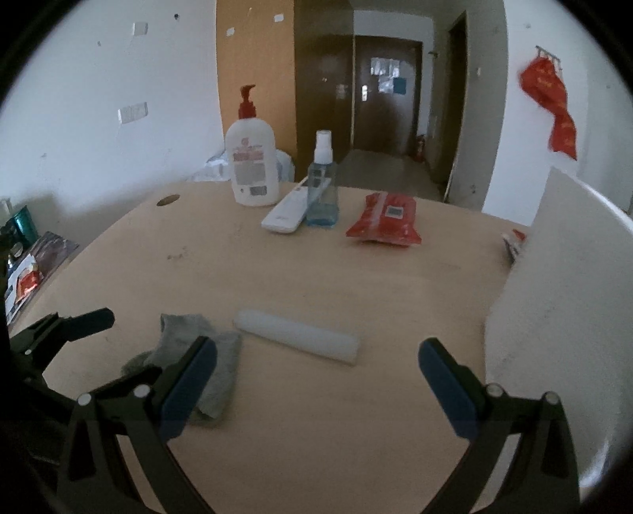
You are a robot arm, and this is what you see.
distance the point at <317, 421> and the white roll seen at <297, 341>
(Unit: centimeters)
6.9 cm

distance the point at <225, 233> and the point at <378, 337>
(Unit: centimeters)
24.6 cm

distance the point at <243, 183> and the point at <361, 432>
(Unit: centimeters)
35.9 cm

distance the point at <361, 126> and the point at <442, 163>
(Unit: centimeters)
166.2 cm

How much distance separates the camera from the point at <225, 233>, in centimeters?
32.3 cm

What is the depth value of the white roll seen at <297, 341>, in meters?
0.191 m

